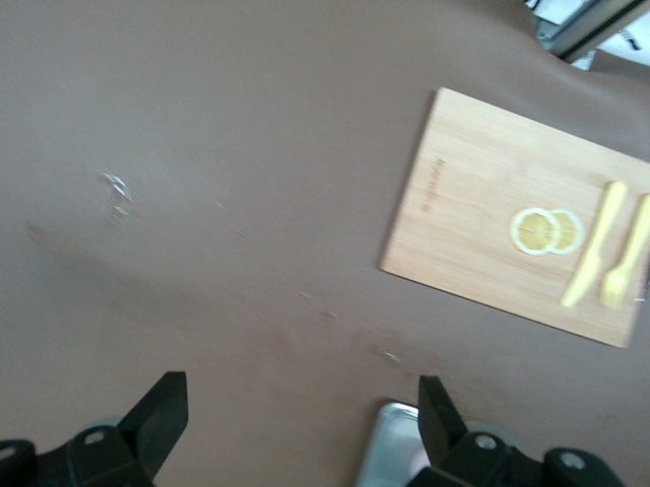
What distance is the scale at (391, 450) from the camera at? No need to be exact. About 453 millimetres
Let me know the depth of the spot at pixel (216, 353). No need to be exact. About 479 millimetres
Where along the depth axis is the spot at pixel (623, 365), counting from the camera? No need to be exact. About 513 millimetres
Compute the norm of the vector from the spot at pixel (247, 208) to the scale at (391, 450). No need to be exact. About 333 millimetres
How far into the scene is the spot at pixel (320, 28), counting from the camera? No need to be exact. About 491 millimetres
